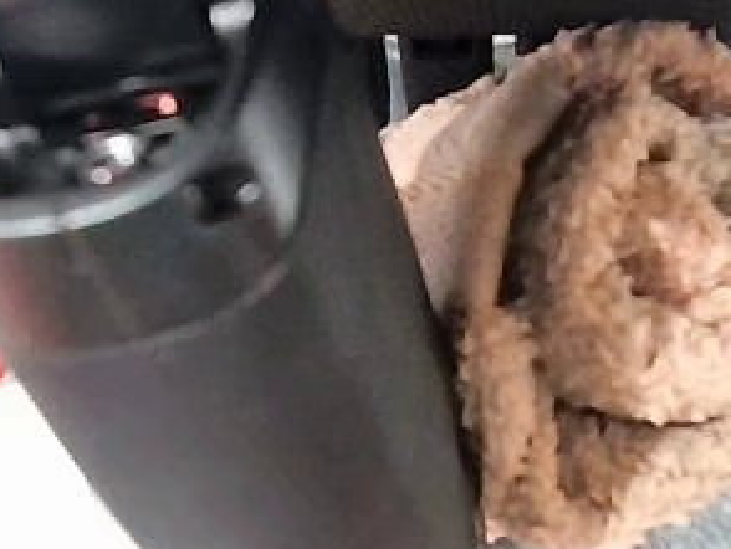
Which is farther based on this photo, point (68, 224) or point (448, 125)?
point (448, 125)

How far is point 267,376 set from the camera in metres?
0.069

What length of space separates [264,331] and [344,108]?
0.021 meters

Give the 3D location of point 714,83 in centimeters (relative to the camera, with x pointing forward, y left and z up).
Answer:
(7.4, -3.7, 2.0)

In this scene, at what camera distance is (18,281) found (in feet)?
0.203

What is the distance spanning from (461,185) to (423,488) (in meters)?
0.034

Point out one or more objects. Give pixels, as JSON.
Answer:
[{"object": "cloth", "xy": [630, 294]}]

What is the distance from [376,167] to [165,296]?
2.3 cm

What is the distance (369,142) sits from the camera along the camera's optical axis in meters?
0.072

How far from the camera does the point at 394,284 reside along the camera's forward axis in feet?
0.249

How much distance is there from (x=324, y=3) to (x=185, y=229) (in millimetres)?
25

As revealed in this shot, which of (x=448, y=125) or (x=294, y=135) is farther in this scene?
(x=448, y=125)

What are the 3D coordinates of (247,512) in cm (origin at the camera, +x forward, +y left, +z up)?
(7.9, 1.1, -2.4)

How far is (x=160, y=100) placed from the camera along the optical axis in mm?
65

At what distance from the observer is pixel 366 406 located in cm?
7.7

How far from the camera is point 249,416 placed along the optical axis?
0.071 meters

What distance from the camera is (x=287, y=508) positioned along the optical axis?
0.079m
